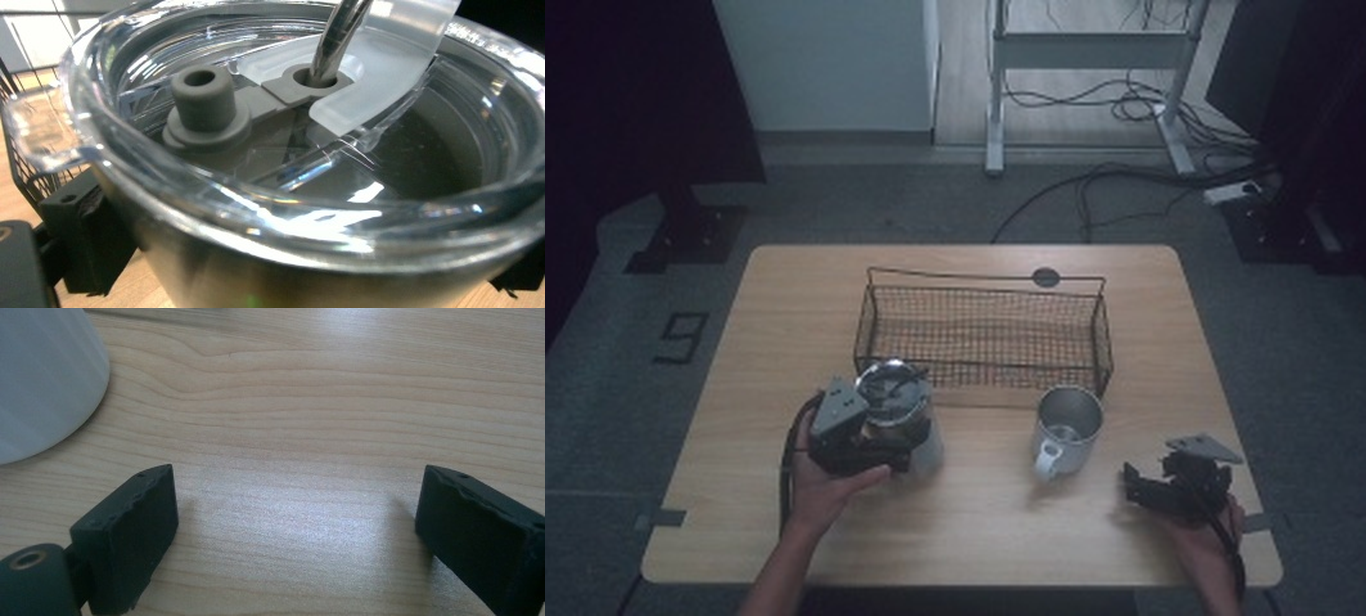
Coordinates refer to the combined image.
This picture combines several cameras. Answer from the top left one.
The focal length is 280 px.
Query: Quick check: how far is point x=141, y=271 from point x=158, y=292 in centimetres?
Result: 2.2 cm.
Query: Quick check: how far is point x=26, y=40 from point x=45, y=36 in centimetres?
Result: 10.3 cm.
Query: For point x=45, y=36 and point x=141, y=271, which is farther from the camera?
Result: Point x=45, y=36.
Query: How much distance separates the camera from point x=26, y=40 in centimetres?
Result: 158.8 cm.
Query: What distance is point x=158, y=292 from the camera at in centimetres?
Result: 18.9 cm.
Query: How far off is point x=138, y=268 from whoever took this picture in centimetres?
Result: 20.1 cm.
